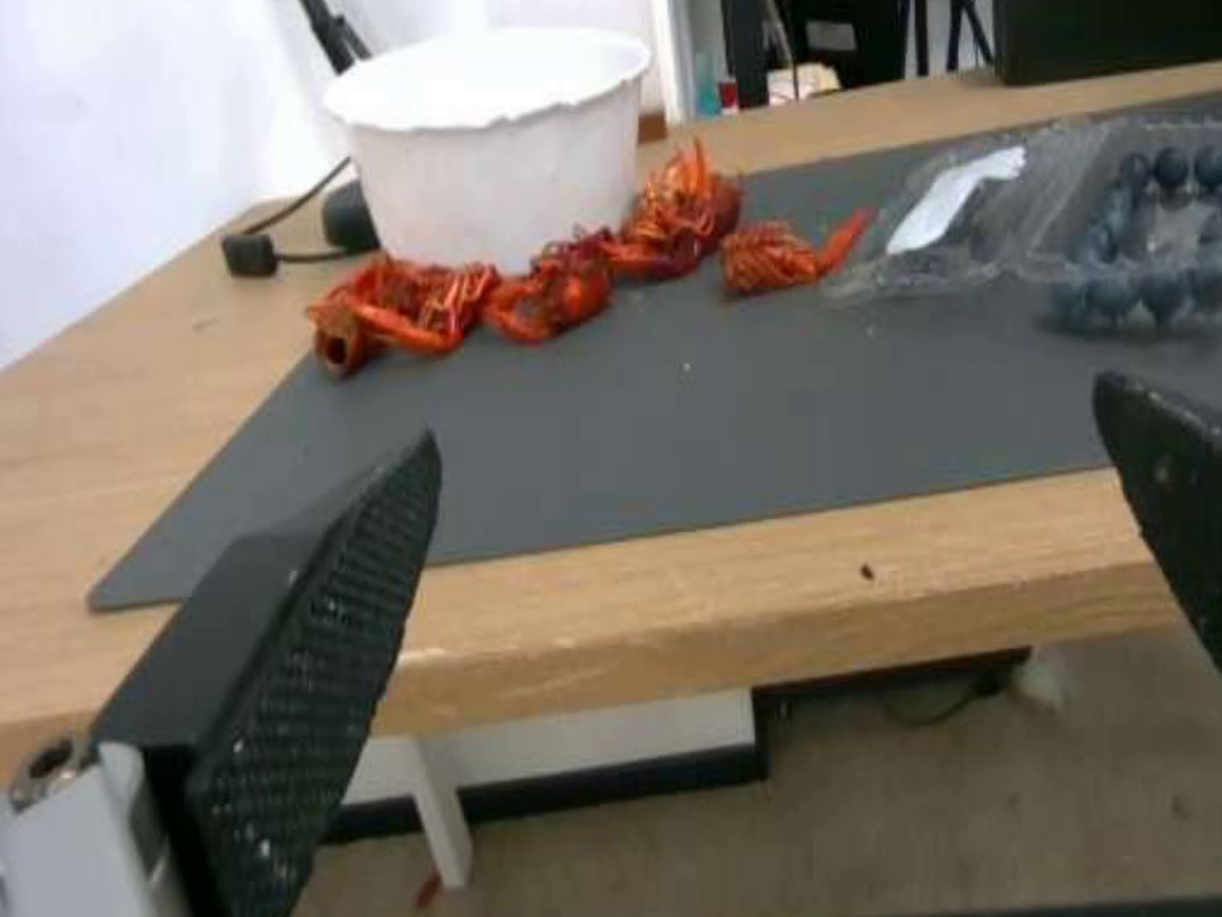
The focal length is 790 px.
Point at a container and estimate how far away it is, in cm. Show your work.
Location: (488, 138)
Edge pixels: (351, 150), (634, 150)
Span in pixels = 634 − 351 = 283 px
Actual span ≈ 18.2 cm
Depth = focal length × actual span / span in pixels = 790 × 18.2 / 283 = 50.8 cm
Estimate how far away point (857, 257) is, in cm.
44.9
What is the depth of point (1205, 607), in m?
0.098
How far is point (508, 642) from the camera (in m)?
0.263
